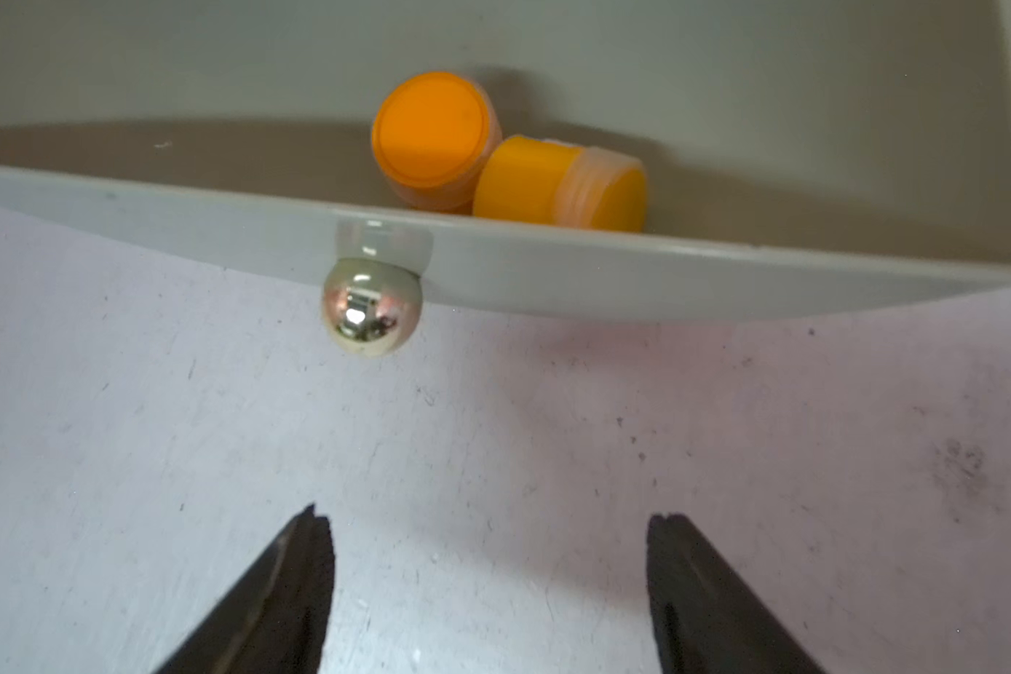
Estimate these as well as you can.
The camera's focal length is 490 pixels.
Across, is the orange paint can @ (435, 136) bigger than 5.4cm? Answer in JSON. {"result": false}
